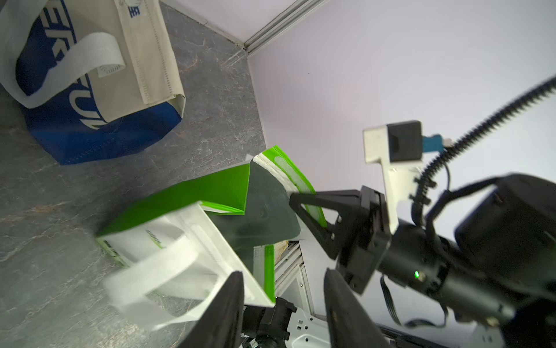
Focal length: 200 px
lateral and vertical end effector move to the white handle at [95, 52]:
left: 0.158 m, up: 0.098 m
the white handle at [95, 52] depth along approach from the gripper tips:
0.129 m
